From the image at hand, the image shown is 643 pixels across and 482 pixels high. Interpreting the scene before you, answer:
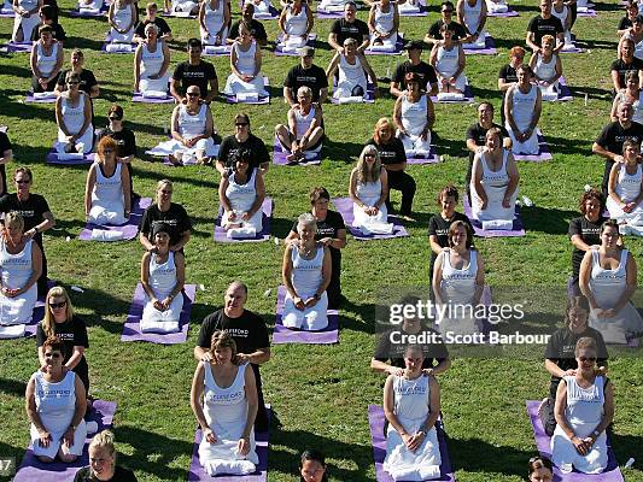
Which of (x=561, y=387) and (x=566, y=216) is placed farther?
(x=566, y=216)

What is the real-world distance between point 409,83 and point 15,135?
633 cm

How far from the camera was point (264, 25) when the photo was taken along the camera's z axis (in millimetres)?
28241

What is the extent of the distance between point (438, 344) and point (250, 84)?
10.8 metres

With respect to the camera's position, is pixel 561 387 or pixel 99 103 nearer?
pixel 561 387

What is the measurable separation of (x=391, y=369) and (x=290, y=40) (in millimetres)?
13456

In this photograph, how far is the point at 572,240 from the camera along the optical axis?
1740 cm

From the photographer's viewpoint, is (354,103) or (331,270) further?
(354,103)

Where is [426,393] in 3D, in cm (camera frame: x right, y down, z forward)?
(104, 151, 1431)

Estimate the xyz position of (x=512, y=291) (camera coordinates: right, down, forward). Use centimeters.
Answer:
(238, 63, 1807)

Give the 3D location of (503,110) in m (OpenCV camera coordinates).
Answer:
(2.80, -2.01, 22.20)

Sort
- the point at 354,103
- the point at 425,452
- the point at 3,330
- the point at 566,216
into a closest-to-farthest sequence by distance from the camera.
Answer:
the point at 425,452, the point at 3,330, the point at 566,216, the point at 354,103

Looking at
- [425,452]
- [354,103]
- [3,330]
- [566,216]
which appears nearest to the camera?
[425,452]

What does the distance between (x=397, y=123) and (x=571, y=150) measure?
107 inches

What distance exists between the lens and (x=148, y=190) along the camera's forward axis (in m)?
20.9

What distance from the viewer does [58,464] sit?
14.3m

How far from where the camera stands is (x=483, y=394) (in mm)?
15711

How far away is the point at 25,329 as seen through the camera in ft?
55.6

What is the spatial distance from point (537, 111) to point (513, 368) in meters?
6.73

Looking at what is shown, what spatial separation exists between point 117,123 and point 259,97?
4476 millimetres

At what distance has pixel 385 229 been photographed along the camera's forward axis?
1956 centimetres

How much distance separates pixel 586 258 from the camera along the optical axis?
16.8 meters

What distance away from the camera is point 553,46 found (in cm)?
2403
